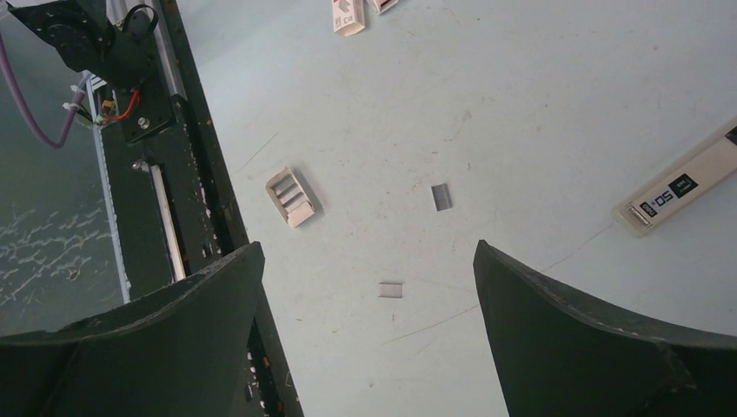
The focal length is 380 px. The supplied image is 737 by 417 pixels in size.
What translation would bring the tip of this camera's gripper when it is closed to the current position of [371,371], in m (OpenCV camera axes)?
(0.001, 0.133, 0.195)

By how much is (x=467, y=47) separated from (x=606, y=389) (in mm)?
403

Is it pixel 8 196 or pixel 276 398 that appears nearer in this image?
pixel 276 398

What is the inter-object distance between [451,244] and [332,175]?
0.145m

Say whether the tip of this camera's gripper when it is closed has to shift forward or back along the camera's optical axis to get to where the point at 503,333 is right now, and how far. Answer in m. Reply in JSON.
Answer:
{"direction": "back", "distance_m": 0.033}

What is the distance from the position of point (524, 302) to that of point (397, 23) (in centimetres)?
41.0

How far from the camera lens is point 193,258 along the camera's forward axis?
0.413 metres

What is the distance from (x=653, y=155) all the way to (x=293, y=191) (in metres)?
0.348

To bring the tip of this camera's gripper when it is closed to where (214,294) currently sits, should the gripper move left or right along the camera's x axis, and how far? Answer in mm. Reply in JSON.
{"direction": "left", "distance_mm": 41}

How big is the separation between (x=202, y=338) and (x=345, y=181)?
1.022 ft

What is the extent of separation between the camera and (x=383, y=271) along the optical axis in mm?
366

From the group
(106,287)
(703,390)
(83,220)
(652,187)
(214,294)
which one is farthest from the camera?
(83,220)

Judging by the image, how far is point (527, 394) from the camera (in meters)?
0.099

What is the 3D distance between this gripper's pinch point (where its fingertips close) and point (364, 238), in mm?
229

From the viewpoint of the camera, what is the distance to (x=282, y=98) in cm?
44.4

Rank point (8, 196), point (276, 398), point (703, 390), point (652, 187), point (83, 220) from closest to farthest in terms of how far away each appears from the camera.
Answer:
point (703, 390) < point (652, 187) < point (276, 398) < point (83, 220) < point (8, 196)

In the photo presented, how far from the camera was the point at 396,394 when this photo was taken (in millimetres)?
335

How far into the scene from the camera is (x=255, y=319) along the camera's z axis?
0.390m

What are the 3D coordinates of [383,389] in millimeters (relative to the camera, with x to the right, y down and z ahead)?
(11, 164, 339)

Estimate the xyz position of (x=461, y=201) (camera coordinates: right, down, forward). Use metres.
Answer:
(0.087, -0.007, 0.365)

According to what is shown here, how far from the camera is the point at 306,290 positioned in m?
0.378

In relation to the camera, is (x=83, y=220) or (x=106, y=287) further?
(x=83, y=220)

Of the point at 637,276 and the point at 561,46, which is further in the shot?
the point at 561,46

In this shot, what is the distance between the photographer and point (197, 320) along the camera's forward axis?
9.1cm

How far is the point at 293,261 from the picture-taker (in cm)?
38.9

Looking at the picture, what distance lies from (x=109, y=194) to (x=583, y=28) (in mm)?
573

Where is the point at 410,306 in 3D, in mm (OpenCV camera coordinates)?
(36, 91, 351)
